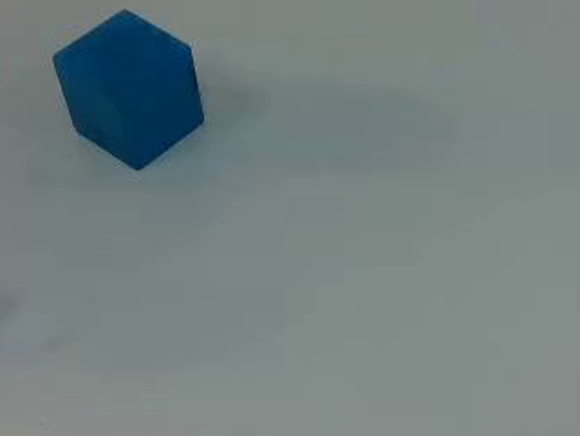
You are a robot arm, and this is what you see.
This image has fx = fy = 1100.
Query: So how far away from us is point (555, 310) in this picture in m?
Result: I'd say 0.486 m.
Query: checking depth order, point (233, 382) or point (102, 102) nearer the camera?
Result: Point (233, 382) is nearer the lens.
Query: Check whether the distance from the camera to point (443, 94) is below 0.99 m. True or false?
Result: True
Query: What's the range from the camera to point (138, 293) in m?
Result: Depth: 0.509 m.
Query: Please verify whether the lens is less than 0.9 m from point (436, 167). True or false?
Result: True
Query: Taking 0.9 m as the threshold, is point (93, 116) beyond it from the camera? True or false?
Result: False
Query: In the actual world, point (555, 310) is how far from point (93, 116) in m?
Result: About 0.248 m.
